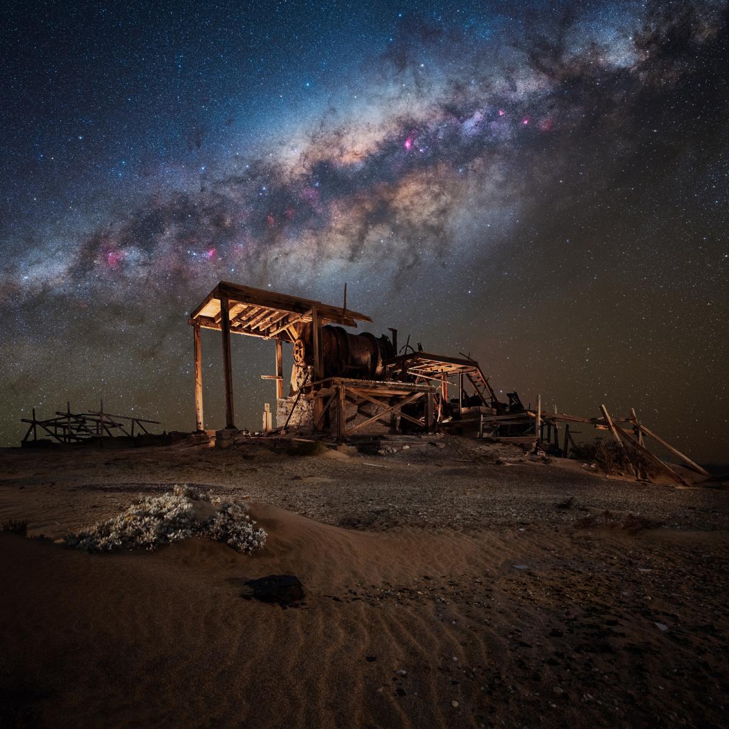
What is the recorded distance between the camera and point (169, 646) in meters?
2.48

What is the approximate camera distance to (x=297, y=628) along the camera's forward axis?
2.89m

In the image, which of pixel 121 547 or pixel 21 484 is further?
pixel 21 484

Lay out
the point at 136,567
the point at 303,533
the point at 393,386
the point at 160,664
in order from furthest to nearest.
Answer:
the point at 393,386 > the point at 303,533 > the point at 136,567 > the point at 160,664

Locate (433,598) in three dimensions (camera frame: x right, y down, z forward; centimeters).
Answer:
(62, 209, 355)

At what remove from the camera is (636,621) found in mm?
3047

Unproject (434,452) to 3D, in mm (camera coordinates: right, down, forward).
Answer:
(2790, 3490, 15812)

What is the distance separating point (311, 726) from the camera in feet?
6.61

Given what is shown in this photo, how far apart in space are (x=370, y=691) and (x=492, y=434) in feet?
62.8

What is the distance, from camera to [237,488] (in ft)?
29.7

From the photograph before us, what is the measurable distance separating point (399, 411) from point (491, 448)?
15.4 feet

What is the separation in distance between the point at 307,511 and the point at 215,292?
11.9m

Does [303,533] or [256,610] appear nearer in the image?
[256,610]

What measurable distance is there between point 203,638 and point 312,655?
73cm

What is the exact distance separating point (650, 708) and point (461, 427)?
20.5 m

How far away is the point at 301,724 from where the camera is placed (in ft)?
6.63

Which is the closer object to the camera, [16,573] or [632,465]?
[16,573]

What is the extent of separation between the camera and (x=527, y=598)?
3.54m

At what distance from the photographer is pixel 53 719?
5.80 feet

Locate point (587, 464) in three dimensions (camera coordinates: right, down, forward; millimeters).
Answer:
(9158, 4110, 16359)

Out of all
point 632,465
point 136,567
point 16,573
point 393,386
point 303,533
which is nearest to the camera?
point 16,573

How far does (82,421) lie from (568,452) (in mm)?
30758

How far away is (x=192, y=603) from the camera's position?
300 centimetres
